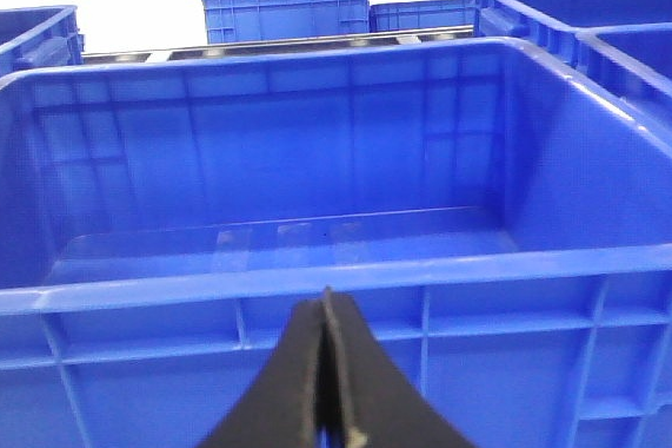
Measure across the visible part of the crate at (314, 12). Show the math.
Actual size ≈ 39.3 cm
Edge pixels: (205, 20), (367, 9)
Size in pixels = √((367 − 205)² + (20 − 9)²) = 162 px
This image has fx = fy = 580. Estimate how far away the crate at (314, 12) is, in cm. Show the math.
Distance = focal length × actual size / size in pixels = 580 × 39.3 / 162 = 140.7 cm
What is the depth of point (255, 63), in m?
0.47
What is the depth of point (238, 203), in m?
0.53
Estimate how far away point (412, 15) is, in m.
1.68
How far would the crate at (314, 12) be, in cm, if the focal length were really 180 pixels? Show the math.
Distance = focal length × actual size / size in pixels = 180 × 39.3 / 162 = 43.7 cm
